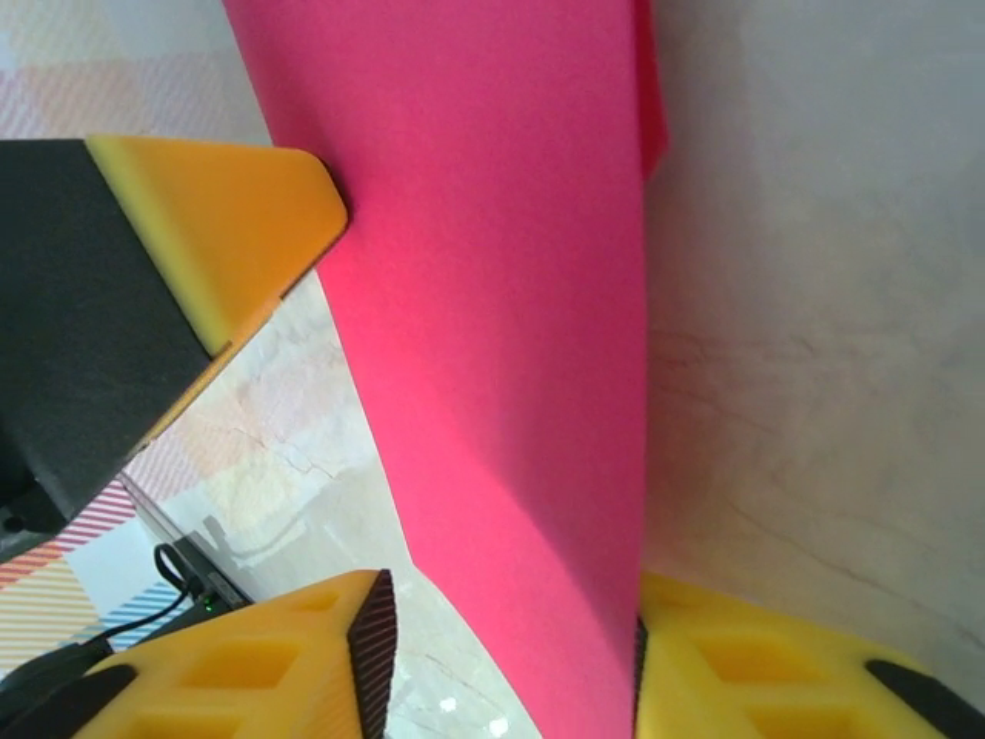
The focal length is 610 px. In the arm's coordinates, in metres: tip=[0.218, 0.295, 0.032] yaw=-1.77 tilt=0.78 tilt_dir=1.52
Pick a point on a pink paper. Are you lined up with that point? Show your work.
Pink paper: at (473, 123)
Spot straight below the gripper: (566, 536)
Error right in the image ≈ -0.021 m
Error up in the image ≈ 0.064 m
Image right, in the arm's axes = (cos(yaw), sin(yaw)) = (cos(-1.77), sin(-1.77)) = (-0.198, -0.980)
Image up, in the arm's axes = (-sin(yaw), cos(yaw)) = (0.980, -0.198)
Move = error right × image right + error up × image up = -0.021 × (-0.198, -0.980) + 0.064 × (0.980, -0.198) = (0.067, 0.008) m
Goal = tip + move = (0.218, 0.295) + (0.067, 0.008) = (0.285, 0.303) m
Distance to move = √(0.067² + 0.008²) = 0.067 m
Lined up (within 0.02 m)? 0.067 ≥ 0.02, so no
